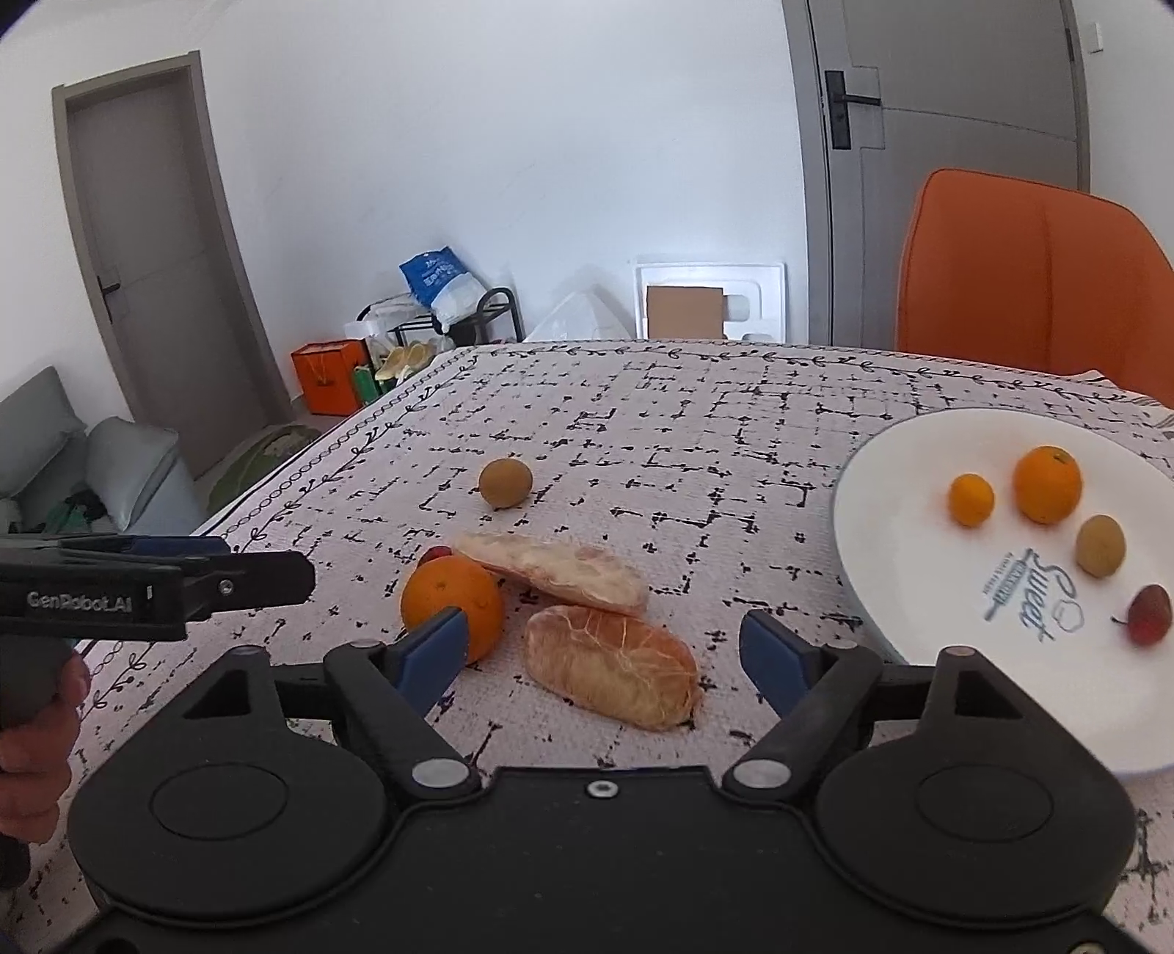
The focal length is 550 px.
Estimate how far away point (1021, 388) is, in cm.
31.5
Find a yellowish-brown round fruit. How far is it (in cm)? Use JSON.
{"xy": [507, 481], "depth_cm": 27.6}
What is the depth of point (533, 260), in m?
1.77
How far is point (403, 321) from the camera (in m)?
1.88
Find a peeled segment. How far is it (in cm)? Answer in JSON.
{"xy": [577, 574], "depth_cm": 20.3}
